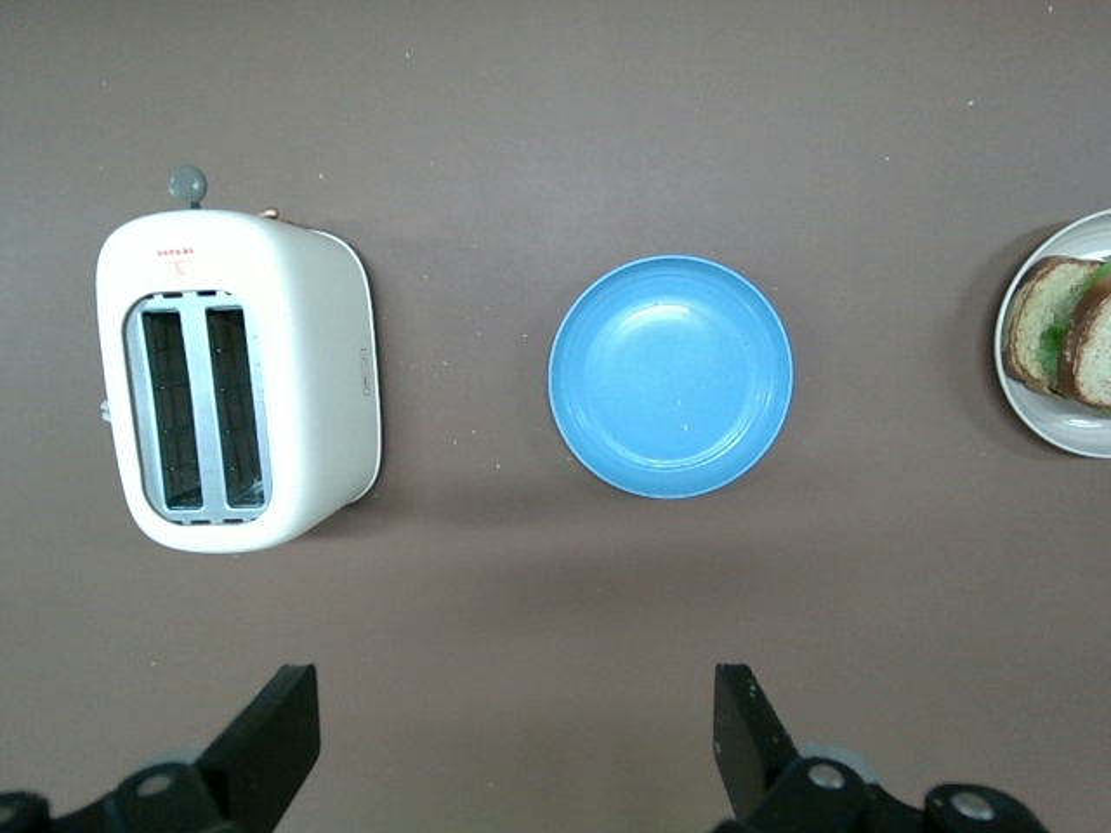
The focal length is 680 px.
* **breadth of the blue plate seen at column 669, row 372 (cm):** 20
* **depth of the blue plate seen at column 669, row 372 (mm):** 563
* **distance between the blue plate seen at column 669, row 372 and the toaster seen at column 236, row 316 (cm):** 33
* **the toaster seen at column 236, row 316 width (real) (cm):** 19
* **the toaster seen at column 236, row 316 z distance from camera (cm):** 44
